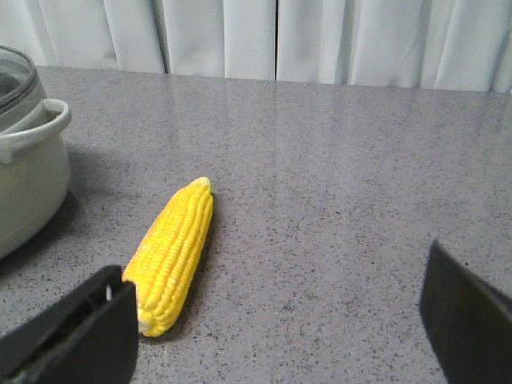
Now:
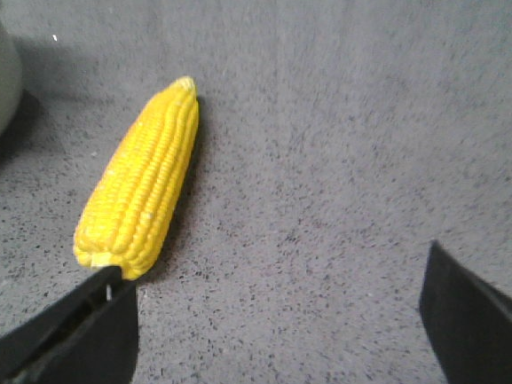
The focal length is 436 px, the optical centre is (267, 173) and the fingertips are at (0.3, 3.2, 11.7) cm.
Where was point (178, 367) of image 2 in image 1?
out of view
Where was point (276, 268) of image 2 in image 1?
[274, 331]
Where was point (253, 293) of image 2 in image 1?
[255, 351]
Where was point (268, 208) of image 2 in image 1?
[268, 283]
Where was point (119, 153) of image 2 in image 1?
[151, 232]
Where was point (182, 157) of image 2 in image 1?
[200, 238]
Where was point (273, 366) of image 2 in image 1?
out of view
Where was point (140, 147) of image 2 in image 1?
[168, 228]
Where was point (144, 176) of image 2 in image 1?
[171, 249]
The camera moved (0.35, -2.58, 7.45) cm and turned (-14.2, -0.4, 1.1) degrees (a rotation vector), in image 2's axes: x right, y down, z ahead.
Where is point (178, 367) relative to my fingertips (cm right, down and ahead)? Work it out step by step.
Same point in image 1: out of view, so can't triangulate
Depth ≈ 23.9 cm
Right of the camera ≈ -4.8 cm
Down from the camera ≈ 10.5 cm
From the fingertips = (right, down, depth) - fingertips = (-4.8, 10.5, 23.9) - (0.3, 3.2, 11.7) = (-5.1, 7.3, 12.2) cm
Between the fingers? no
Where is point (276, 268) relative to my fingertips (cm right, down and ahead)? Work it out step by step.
Same point in image 1: (274, 331)
Lens distortion: small
Corrected for the turn = (274, 331) rotated by (14.2, 0.4, -1.1) degrees = (278, 217)
Disparity in y = 217 - 268 = -51 px
Pixels from centre = 217 - 173 = 44 px
Depth = (focal length × move down - pixels from centre × move ahead) / disparity = (436 × (-2.58) - 44 × 7.45) / (-51) = (-1124.88 - 327.8) / (-51) = -1452.68 / (-51) = 28.5 cm
Right of the camera = (x - centre x) × depth / focal length = (276 - 267) × 28.5 / 436 = 0.6 cm
Down from the camera = (y - centre y) × depth / focal length = (268 - 173) × 28.5 / 436 = 6.2 cm
From the fingertips = (right, down, depth) - fingertips = (0.6, 6.2, 28.5) - (0.3, 3.2, 11.7) = (0.3, 3.0, 16.8) cm
Between the fingers? no
